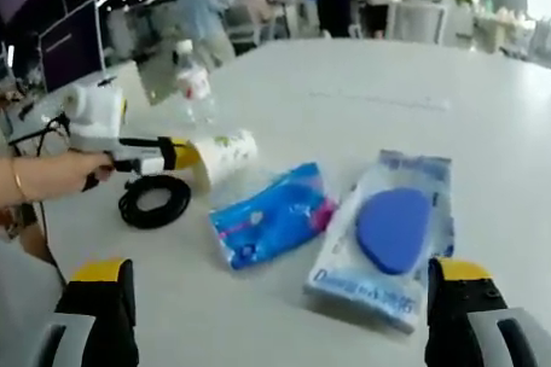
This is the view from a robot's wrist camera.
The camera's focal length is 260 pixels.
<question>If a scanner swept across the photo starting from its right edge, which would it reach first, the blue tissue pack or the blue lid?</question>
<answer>the blue lid</answer>
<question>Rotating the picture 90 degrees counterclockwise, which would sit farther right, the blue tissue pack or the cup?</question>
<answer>the blue tissue pack</answer>
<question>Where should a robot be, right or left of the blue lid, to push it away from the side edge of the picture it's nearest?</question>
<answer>right</answer>
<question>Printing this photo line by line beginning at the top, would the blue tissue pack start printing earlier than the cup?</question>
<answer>no</answer>
